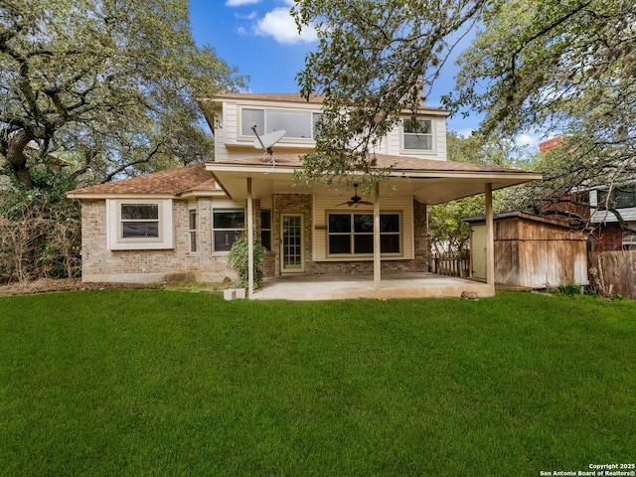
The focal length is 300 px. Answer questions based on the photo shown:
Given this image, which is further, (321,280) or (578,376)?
(321,280)

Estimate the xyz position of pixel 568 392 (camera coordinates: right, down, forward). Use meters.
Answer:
(3.02, 1.85, 3.66)

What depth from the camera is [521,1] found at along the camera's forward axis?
23.5 feet

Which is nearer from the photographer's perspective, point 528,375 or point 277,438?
point 277,438

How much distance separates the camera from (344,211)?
1070 cm

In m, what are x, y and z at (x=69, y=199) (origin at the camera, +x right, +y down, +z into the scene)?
(-8.77, -1.38, 10.71)

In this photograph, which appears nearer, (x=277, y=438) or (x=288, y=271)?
(x=277, y=438)

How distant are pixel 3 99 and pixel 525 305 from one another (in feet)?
53.8

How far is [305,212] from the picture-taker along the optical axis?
10680 millimetres

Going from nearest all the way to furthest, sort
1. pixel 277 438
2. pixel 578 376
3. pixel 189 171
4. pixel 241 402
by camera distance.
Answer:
pixel 277 438 → pixel 241 402 → pixel 578 376 → pixel 189 171

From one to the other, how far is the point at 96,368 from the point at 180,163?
1834cm

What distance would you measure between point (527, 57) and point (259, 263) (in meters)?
7.14

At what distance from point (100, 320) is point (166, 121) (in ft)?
27.2

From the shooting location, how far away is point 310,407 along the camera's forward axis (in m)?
3.34

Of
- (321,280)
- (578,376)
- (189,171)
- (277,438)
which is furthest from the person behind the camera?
(189,171)

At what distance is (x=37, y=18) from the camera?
306 inches

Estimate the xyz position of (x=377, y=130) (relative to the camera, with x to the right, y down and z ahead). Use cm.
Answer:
(100, -182, 512)

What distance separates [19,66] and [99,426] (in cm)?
1096

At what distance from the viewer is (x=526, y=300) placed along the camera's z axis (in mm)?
7422

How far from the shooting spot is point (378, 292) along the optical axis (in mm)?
7500

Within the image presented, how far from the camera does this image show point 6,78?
9.23 m

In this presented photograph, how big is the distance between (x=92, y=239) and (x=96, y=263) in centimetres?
77

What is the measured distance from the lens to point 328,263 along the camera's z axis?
35.5ft
